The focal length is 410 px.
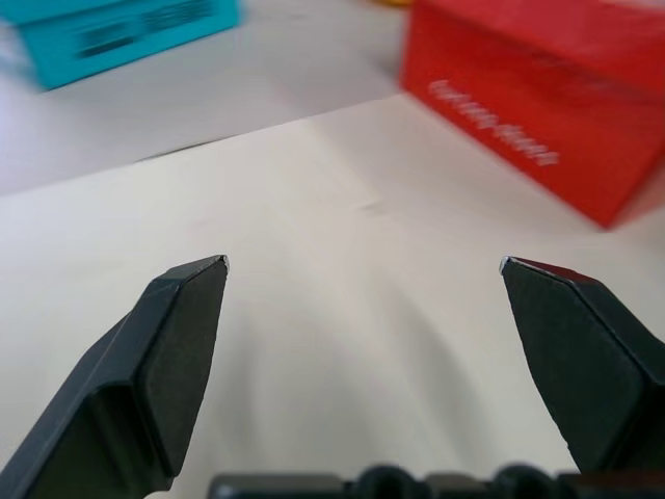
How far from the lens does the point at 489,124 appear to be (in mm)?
254

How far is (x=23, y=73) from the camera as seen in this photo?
1.112 ft

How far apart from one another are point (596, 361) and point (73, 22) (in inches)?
15.98

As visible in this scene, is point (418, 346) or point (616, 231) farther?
point (616, 231)

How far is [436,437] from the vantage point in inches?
5.36

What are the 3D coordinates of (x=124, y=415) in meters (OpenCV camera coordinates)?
(-0.031, 0.024, 0.060)

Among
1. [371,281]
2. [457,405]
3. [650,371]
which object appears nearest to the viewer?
[650,371]

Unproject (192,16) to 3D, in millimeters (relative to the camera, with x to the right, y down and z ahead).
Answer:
(-136, -231, 396)

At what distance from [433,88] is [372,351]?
0.209 meters

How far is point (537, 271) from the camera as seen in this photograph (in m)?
0.089

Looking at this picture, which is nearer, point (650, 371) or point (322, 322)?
point (650, 371)

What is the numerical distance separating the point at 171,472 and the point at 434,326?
12.0 cm

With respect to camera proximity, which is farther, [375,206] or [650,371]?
[375,206]

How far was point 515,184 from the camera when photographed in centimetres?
24.8

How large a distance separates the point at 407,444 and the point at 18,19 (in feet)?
1.222

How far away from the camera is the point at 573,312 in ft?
0.245

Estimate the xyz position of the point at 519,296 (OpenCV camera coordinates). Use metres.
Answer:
(0.045, 0.011, 0.097)

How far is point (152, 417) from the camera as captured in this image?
62mm

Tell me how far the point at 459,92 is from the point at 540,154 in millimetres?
72

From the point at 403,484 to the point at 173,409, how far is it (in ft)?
0.129

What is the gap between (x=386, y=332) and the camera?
0.166 metres

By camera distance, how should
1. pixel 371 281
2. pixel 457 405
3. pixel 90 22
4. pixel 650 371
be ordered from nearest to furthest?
pixel 650 371
pixel 457 405
pixel 371 281
pixel 90 22

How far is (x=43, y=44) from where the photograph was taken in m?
0.308
